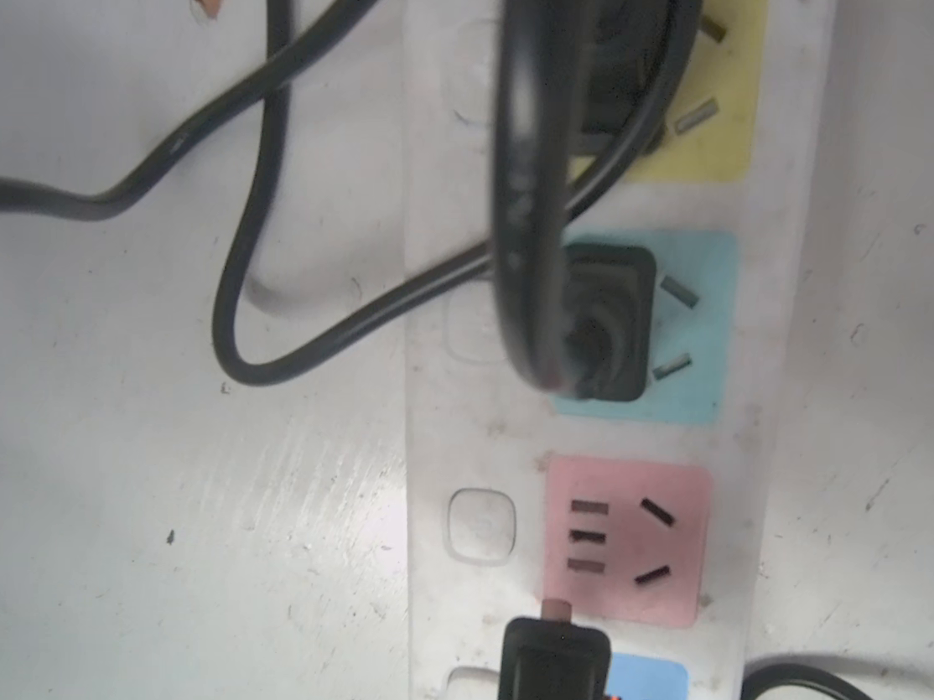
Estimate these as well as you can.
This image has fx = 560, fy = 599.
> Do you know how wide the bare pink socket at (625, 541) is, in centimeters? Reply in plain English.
Edge to edge, the bare pink socket at (625, 541) spans 3.4 centimeters.
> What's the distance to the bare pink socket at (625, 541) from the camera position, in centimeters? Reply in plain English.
The depth of the bare pink socket at (625, 541) is 12.3 centimeters.
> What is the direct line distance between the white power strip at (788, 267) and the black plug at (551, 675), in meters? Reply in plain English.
Straight-line distance, the white power strip at (788, 267) to the black plug at (551, 675): 0.082 meters.
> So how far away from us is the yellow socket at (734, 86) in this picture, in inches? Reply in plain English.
The yellow socket at (734, 86) sits 4.0 inches from the camera.
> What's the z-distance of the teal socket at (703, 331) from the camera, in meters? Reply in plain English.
The z-distance from the camera to the teal socket at (703, 331) is 0.111 meters.
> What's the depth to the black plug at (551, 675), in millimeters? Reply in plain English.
Seen from the camera, the black plug at (551, 675) lies at a depth of 94 millimeters.
